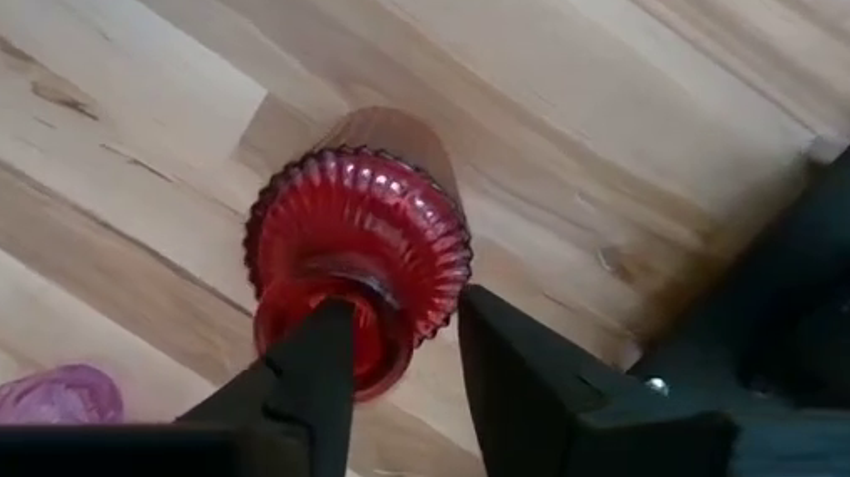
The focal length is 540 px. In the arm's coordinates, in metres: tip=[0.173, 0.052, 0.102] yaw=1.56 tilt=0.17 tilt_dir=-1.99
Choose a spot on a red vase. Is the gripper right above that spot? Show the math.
Red vase: pixel (355, 226)
Going straight down, the gripper lands at: (410, 309)
Gap right in the image ≈ -0.013 m
Gap up in the image ≈ 0.013 m
Image right, in the arm's axes = (cos(yaw), sin(yaw)) = (cos(1.56), sin(1.56)) = (0.011, 1.000)
Image up, in the arm's axes = (-sin(yaw), cos(yaw)) = (-1.000, 0.011)
Move = gap right × image right + gap up × image up = -0.013 × (0.011, 1.000) + 0.013 × (-1.000, 0.011) = (-0.013, -0.013) m
Target = tip + move = (0.173, 0.052) + (-0.013, -0.013) = (0.160, 0.039) m
Length of the move = √((-0.013)² + (-0.013)²) = 0.018 m
Lined up (within 0.02 m)? 0.018 < 0.02, so yes
